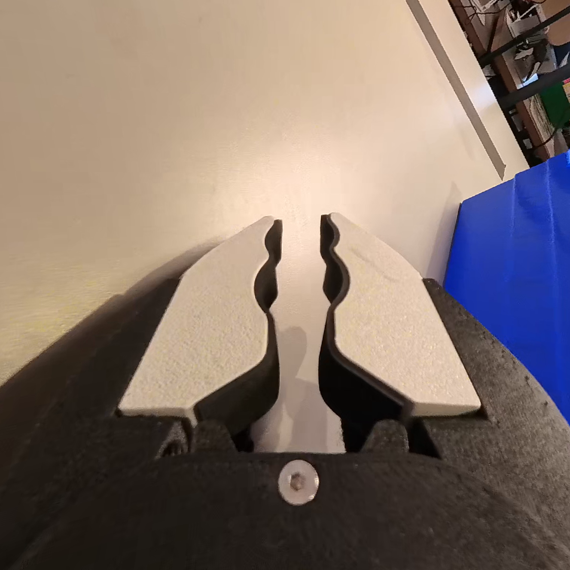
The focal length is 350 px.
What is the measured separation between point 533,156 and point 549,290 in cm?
200.9

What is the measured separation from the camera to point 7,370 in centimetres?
9.9

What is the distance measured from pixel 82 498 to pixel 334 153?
19.8 centimetres

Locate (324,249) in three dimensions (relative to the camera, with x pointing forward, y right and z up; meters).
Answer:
(0.121, 0.015, 0.014)

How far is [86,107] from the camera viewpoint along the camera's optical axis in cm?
11.9

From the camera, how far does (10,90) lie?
4.15 inches

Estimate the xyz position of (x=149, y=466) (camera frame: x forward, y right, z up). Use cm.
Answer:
(5.7, -2.0, -2.6)

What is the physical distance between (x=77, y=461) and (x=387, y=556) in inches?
1.93

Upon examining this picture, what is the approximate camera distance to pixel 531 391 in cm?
6.6

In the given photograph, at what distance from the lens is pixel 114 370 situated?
75mm

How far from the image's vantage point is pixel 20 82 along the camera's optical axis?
10.7 centimetres

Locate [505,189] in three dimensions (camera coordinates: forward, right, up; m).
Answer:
(0.281, 0.194, 0.087)

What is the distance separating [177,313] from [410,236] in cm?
20.8

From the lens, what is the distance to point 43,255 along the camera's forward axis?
10.6 centimetres

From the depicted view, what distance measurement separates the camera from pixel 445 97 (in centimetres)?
35.8

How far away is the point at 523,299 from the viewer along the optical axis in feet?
0.648
